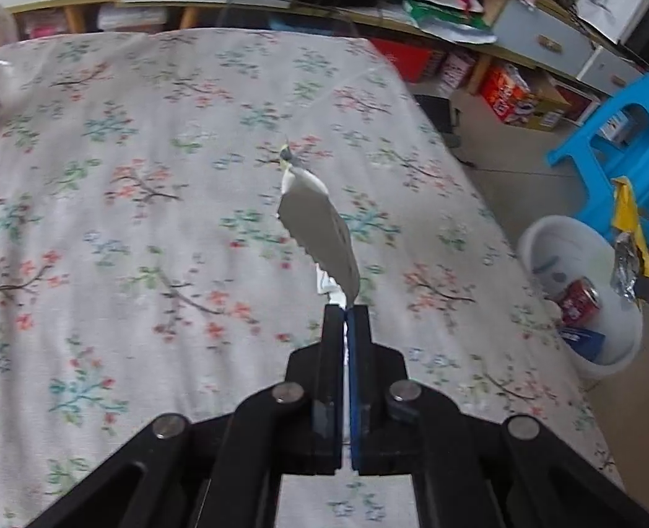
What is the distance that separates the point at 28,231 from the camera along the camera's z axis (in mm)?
192

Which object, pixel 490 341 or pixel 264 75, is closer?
pixel 490 341

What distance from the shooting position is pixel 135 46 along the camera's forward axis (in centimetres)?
29.8

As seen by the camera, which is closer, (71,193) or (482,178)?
(71,193)

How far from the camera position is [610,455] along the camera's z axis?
21.4cm

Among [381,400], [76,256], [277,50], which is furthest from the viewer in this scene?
[277,50]

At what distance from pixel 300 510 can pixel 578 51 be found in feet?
4.531

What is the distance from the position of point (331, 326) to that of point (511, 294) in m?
0.219

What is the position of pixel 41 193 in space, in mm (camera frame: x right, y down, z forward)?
(-196, -42, 206)

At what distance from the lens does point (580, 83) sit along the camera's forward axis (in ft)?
3.430

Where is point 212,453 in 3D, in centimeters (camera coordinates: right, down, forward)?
(-2.3, 4.0, 7.0)

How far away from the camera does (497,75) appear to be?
3.309ft

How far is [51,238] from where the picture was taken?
7.74 inches

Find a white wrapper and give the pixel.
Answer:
(319,235)

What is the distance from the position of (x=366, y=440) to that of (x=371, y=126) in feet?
0.998

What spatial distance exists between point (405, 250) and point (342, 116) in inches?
5.59

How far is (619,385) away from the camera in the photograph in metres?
0.656

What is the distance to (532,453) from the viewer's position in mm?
58

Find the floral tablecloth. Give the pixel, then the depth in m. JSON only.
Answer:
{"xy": [81, 215], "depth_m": 0.211}
